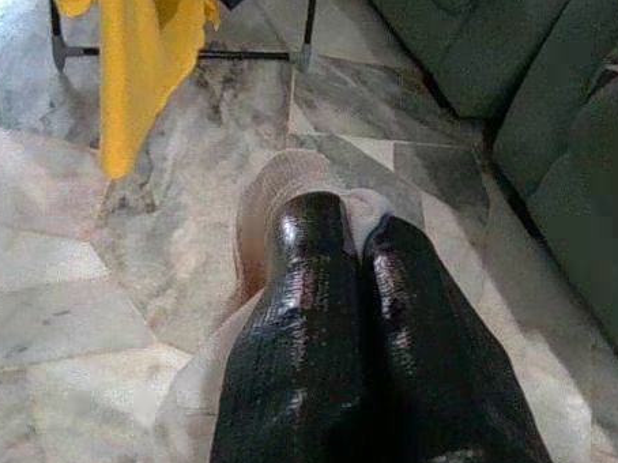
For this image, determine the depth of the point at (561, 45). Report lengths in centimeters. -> Roughly 103.5 cm.
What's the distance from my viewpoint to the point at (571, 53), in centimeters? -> I'd say 101.5 cm.
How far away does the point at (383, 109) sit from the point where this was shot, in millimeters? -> I'd estimate 1322 mm.
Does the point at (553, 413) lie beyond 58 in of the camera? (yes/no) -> No
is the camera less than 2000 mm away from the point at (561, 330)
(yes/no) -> Yes
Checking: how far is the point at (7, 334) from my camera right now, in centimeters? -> It's roughly 75.3 cm from the lens.
